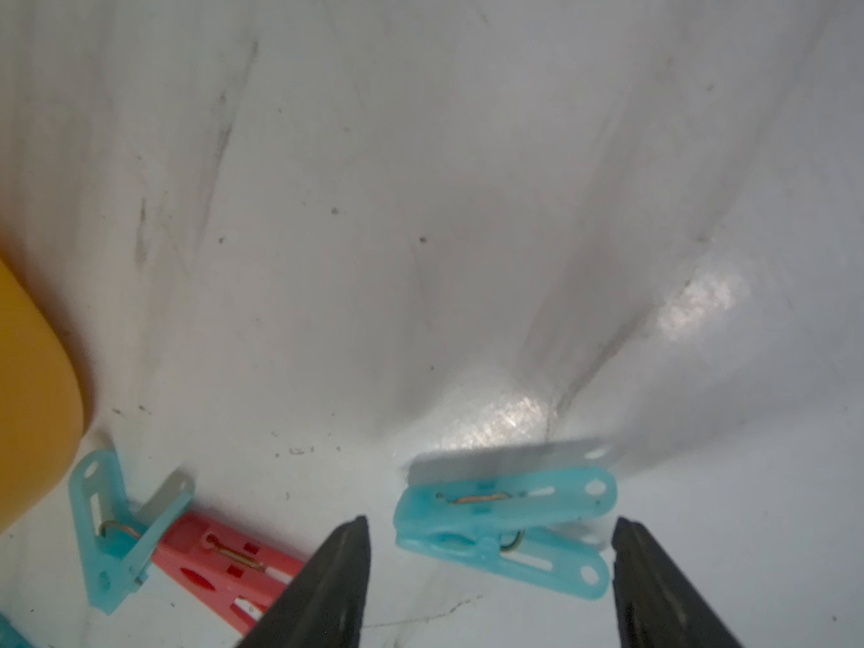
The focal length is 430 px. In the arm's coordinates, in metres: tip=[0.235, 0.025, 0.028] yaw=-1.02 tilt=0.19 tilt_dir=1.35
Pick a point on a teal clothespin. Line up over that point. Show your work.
Teal clothespin: at (116, 542)
Spot straight below the gripper: (500, 522)
Offset right in the image ≈ -0.119 m
Offset up in the image ≈ -0.029 m
Image right, in the arm's axes = (cos(yaw), sin(yaw)) = (cos(-1.02), sin(-1.02)) = (0.523, -0.852)
Image up, in the arm's axes = (-sin(yaw), cos(yaw)) = (0.852, 0.523)
Move = offset right * image right + offset up * image up = -0.119 * (0.523, -0.852) + (-0.029) * (0.852, 0.523) = (-0.087, 0.086) m
Goal = tip + move = (0.235, 0.025) + (-0.087, 0.086) = (0.148, 0.111) m
Length of the move = sqrt((-0.087)^2 + 0.086^2) = 0.122 m
Lined up already (within 0.02 m)? 0.122 >= 0.02, so no
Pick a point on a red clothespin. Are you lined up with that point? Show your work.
Red clothespin: at (227, 568)
Spot straight below the gripper: (500, 522)
Offset right in the image ≈ -0.080 m
Offset up in the image ≈ -0.032 m
Image right, in the arm's axes = (cos(yaw), sin(yaw)) = (cos(-1.02), sin(-1.02)) = (0.523, -0.852)
Image up, in the arm's axes = (-sin(yaw), cos(yaw)) = (0.852, 0.523)
Move = offset right * image right + offset up * image up = -0.080 * (0.523, -0.852) + (-0.032) * (0.852, 0.523) = (-0.069, 0.051) m
Goal = tip + move = (0.235, 0.025) + (-0.069, 0.051) = (0.166, 0.076) m
Length of the move = sqrt((-0.069)^2 + 0.051^2) = 0.086 m
Lined up (within 0.02 m)? 0.086 >= 0.02, so no
